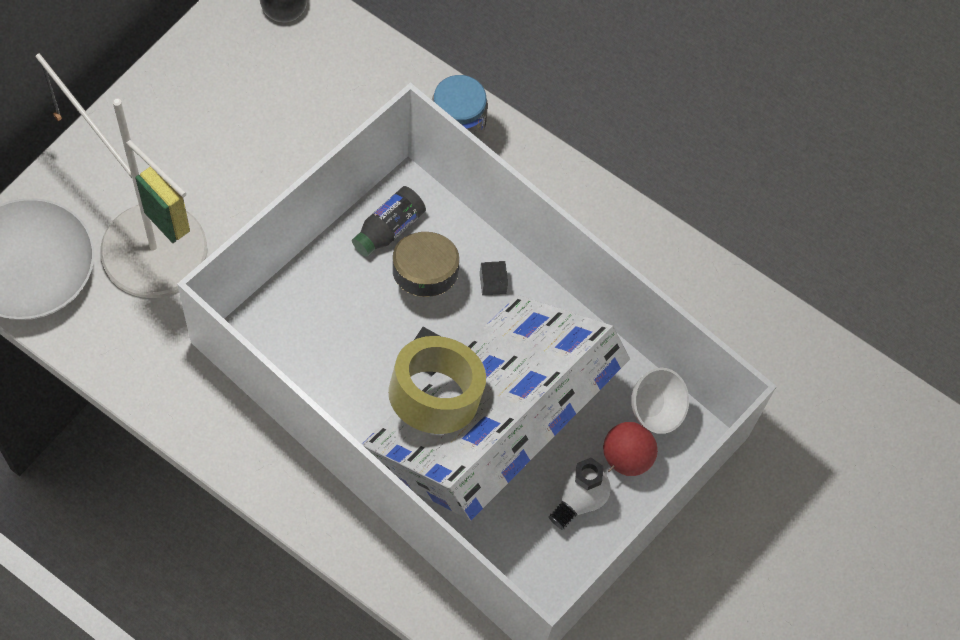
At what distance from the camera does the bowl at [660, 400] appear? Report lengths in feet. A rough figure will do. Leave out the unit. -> 7
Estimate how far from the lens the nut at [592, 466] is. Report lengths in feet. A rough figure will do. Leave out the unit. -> 7
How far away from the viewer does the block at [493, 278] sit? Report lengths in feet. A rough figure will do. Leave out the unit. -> 7
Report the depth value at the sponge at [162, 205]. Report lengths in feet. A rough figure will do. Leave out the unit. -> 6
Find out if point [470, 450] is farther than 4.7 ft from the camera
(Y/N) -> Y
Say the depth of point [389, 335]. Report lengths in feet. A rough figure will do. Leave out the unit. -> 7
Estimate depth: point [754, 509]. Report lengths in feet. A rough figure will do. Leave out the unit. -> 7
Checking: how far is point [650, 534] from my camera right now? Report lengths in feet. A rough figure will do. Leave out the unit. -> 7
